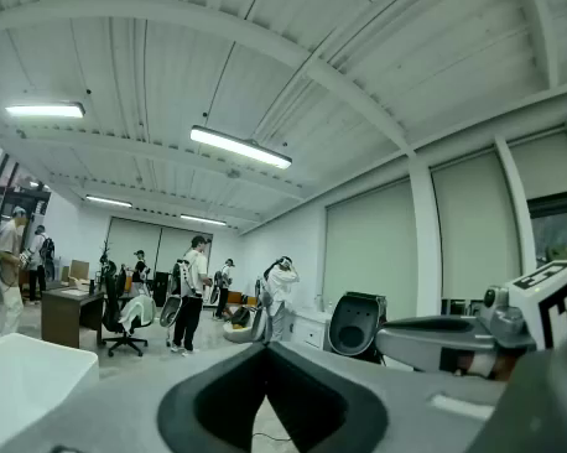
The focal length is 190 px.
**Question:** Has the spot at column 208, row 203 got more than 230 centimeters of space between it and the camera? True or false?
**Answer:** true

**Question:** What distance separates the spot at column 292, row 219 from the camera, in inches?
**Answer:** About 160.3 inches from the camera.

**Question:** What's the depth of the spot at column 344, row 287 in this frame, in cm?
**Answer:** 273.8 centimeters or so.

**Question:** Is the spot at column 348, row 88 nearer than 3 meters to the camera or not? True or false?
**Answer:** true

